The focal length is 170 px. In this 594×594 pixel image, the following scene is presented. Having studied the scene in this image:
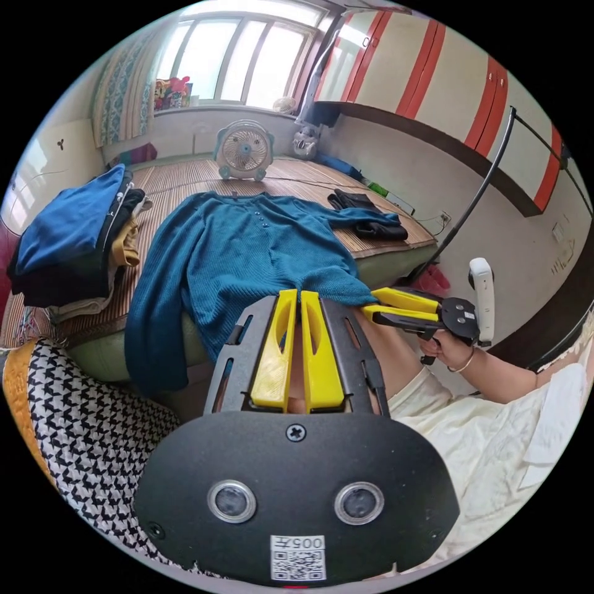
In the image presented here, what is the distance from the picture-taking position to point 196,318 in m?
0.29

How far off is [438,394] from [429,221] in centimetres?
149.8

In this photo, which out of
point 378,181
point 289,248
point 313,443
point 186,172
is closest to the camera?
point 313,443

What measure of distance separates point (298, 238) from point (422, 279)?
1.12 meters

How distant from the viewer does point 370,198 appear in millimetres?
1077

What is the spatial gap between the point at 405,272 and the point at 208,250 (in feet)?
2.87

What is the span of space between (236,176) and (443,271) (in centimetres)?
169.6

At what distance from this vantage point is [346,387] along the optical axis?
0.07m

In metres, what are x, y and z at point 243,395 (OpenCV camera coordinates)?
(-0.022, 0.039, 0.063)

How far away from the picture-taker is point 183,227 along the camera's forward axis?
38.3 cm

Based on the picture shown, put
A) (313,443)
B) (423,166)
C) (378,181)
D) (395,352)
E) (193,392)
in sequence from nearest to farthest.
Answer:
(313,443), (395,352), (193,392), (423,166), (378,181)

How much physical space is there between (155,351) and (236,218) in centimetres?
45.6

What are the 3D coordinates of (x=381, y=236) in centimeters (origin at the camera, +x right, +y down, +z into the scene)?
(35.0, -26.7, 65.8)

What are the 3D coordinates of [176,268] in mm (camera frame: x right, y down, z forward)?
(-268, -70, 322)

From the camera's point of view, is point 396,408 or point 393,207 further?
point 393,207

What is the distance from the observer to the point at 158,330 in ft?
0.88

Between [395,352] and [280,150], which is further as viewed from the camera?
[280,150]

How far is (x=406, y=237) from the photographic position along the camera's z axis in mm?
763

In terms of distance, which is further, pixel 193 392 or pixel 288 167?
pixel 288 167

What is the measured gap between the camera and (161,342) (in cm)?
27.2

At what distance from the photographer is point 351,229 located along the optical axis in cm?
65.9

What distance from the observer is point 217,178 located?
2.383 feet

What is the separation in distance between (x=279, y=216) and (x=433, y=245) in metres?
1.11
